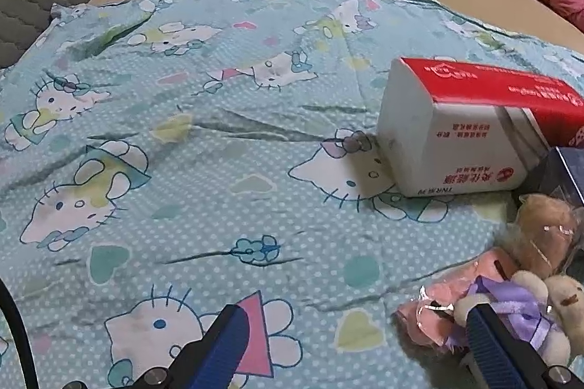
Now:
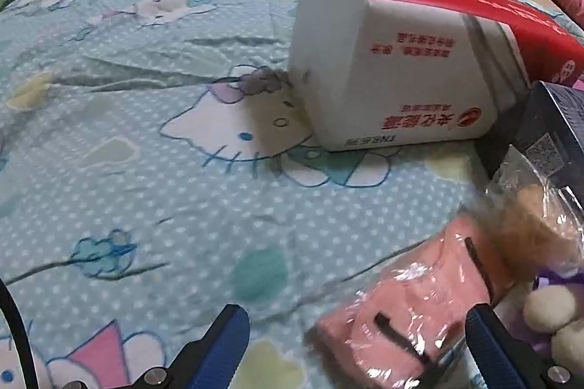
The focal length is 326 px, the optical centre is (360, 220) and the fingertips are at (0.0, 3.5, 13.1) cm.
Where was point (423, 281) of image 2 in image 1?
[463, 287]
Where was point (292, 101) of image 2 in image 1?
[380, 159]
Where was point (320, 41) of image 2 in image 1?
[402, 122]
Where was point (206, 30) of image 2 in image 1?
[312, 97]
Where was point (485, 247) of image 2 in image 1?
[510, 266]
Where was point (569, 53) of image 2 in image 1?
[583, 120]
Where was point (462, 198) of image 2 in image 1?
[496, 233]
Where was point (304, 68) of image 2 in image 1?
[390, 138]
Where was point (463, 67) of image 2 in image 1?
[497, 142]
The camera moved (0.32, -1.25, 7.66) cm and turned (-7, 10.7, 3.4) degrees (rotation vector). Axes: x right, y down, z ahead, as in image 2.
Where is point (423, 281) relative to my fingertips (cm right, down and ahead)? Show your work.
Match in image 1: (463, 287)
Lens distortion: small
With the camera's turn undone = (463, 287) rotated by (7, -10.7, -3.4) degrees = (400, 240)
Disparity in y = 240 − 281 = -41 px
Pixels from centre = 240 − 220 = 20 px
Depth = (focal length × move down − pixels from centre × move ahead) ÷ disparity = (326 × (-1.25) − 20 × 7.66) ÷ (-41) = (-407.5 − 153.2) ÷ (-41) = -560.7 ÷ (-41) = 13.7 cm
Right of the camera = (x − centre x) × depth ÷ focal length = (423 − 360) × 13.7 ÷ 326 = 2.6 cm
Down from the camera = (y − centre y) × depth ÷ focal length = (281 − 220) × 13.7 ÷ 326 = 2.6 cm
From the fingertips = (right, down, depth) − fingertips = (2.6, 2.6, 13.7) − (0.0, 3.5, 13.1) = (2.6, -0.9, 0.6) cm
If I closed now, would that point be between the fingertips? maybe
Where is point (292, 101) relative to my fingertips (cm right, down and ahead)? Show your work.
Match in image 1: (380, 159)
Lens distortion: too large to triangulate
Depth by eye ≈ 17.0 cm
Right of the camera ≈ -3.8 cm
Down from the camera ≈ -6.6 cm
From the fingertips = (right, down, depth) − fingertips = (-3.8, -6.6, 17.0) − (0.0, 3.5, 13.1) = (-3.8, -10.1, 3.9) cm
If I closed now, would that point be between the fingertips? no
